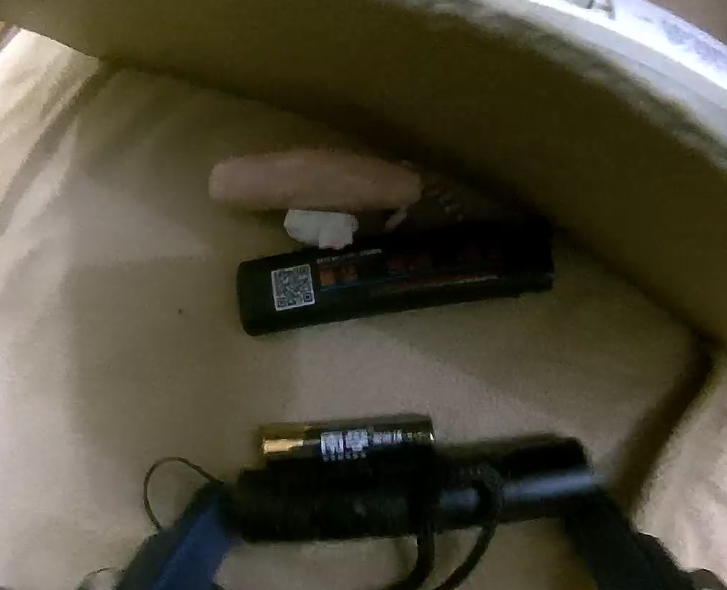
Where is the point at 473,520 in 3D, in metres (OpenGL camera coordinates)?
(0.024, -0.049, -0.085)

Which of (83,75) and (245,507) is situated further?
(83,75)

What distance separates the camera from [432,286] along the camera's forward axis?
0.102 m

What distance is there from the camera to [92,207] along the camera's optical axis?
0.123 metres

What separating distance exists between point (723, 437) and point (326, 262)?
0.118 m

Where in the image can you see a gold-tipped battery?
(348, 437)

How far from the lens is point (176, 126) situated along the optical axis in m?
0.126

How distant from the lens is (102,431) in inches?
4.18

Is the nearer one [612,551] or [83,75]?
[612,551]

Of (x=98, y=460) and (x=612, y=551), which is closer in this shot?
(x=612, y=551)

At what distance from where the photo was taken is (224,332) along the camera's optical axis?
0.109m

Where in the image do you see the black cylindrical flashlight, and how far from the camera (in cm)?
(408, 488), 8.8 cm

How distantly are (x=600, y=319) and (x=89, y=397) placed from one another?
0.469ft

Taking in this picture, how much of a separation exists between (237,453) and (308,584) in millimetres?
38

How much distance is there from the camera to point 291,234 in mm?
107

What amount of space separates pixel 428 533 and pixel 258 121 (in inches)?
4.69

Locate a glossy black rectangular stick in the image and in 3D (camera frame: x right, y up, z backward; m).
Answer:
(394, 291), at (0.007, 0.001, -0.102)

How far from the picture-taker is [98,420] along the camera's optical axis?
0.351 feet

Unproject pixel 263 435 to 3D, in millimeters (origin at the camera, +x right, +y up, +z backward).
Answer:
(-24, -33, -100)

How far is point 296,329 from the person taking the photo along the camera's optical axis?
108 millimetres
